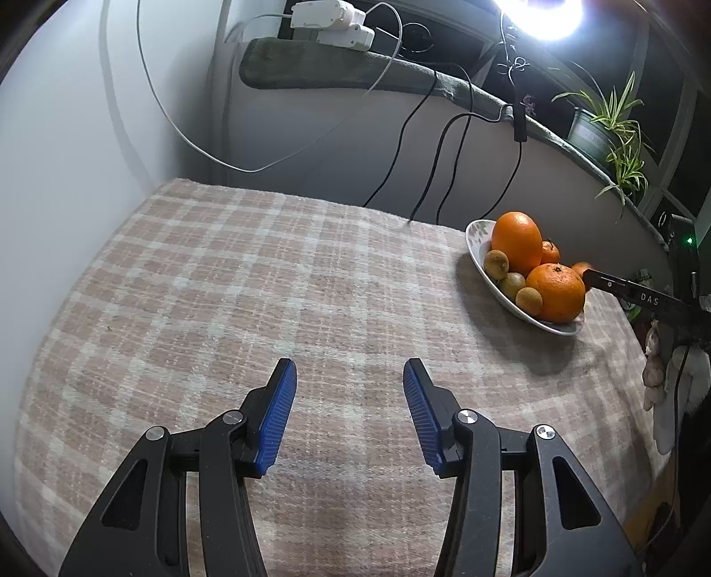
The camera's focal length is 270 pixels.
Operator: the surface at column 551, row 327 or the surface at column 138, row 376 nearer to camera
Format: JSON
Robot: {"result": "surface at column 138, row 376"}
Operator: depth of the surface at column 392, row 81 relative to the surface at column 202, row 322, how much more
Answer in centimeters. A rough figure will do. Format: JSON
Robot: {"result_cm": 13}
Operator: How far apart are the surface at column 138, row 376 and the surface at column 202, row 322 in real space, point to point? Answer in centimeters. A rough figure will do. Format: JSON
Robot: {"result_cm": 6}
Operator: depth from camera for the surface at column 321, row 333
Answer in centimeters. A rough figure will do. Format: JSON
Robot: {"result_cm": 19}
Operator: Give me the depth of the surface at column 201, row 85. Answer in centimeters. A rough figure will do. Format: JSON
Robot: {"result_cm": 27}
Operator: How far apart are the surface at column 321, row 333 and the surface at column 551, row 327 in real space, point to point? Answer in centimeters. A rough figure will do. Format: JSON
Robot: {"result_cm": 21}
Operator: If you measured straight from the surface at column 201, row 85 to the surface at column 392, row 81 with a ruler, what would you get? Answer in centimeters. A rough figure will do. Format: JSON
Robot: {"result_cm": 28}
